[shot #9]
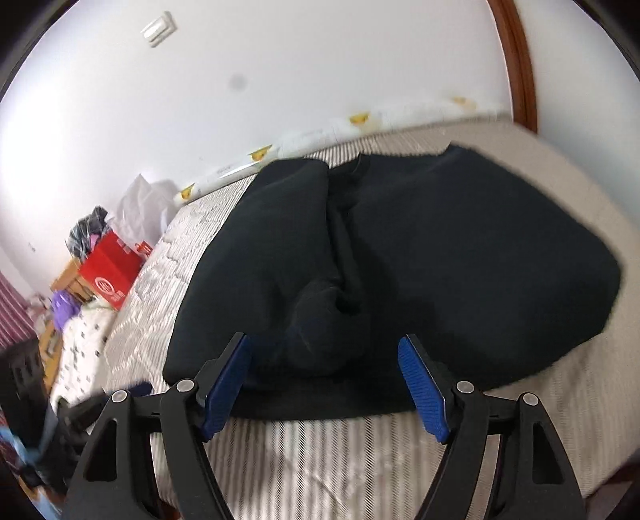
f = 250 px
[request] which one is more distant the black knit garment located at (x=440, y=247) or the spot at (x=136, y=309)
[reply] The spot at (x=136, y=309) sits farther back.
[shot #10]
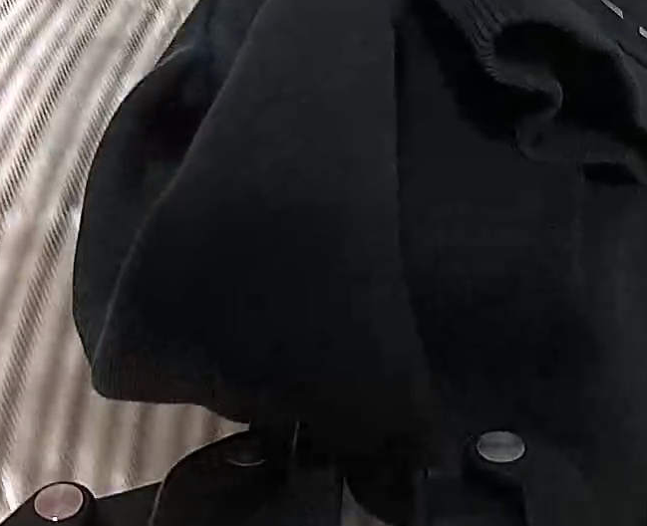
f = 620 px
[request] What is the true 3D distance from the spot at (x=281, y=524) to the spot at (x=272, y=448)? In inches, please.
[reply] Best guess: 0.6 inches.
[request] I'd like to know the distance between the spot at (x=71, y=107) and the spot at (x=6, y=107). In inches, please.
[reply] That's roughly 0.8 inches.
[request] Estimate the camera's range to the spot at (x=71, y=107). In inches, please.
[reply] Depth: 6.3 inches.
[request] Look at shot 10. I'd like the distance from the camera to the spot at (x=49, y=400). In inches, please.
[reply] The spot at (x=49, y=400) sits about 5.0 inches away.
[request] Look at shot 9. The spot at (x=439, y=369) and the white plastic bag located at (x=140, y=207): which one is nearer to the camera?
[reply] The closer one is the spot at (x=439, y=369).
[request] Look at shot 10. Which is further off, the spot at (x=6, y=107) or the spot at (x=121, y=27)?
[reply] Farther: the spot at (x=121, y=27)
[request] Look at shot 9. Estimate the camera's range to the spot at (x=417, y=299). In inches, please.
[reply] 7.1 inches or so.
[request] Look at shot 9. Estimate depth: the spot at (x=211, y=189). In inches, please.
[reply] It's roughly 22.6 inches from the lens.
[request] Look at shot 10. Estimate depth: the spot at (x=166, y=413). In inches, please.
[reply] 5.3 inches, roughly.
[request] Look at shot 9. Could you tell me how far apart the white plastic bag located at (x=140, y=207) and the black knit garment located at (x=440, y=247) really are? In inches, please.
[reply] About 29.5 inches, straight-line.
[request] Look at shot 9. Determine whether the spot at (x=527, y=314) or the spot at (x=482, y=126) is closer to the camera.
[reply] The spot at (x=527, y=314) sits closer.
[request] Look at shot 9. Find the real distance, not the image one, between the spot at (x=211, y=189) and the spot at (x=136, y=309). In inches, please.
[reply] Around 14.1 inches, point to point.
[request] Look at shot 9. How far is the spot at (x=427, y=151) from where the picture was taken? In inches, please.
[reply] The depth is 14.5 inches.
